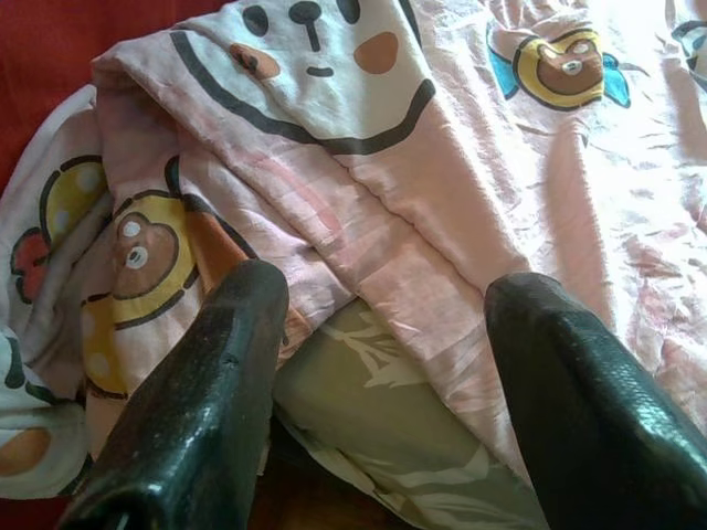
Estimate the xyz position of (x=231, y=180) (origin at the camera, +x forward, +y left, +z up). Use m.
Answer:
(0.256, 0.069, 0.050)

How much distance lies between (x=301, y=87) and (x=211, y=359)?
241mm

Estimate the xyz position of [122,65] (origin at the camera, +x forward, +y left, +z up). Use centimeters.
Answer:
(25.4, 13.1, 11.7)

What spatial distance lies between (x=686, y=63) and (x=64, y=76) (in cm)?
47.8

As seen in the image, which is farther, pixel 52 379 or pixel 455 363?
pixel 52 379

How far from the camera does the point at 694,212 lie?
0.306 meters

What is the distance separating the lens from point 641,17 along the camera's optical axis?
394 millimetres

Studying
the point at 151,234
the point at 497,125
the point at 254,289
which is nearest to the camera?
the point at 254,289

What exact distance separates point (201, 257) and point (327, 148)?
0.327 ft

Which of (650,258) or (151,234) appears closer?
(151,234)

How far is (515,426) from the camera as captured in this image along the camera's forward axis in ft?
0.293

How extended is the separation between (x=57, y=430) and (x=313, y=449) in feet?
0.595

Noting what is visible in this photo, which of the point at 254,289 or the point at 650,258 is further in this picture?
the point at 650,258

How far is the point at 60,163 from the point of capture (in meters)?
0.277

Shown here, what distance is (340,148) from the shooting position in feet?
0.899

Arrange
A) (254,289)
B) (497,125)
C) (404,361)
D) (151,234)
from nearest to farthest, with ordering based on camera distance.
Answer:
(254,289), (151,234), (404,361), (497,125)

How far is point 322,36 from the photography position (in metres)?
0.280

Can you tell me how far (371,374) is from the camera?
11.17 inches

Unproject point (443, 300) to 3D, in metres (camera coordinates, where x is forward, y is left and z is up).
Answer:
(0.264, -0.054, -0.019)

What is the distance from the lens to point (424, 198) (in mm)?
271

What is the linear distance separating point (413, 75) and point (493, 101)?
0.068 meters

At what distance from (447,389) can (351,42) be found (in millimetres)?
224

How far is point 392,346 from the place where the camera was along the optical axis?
0.276m
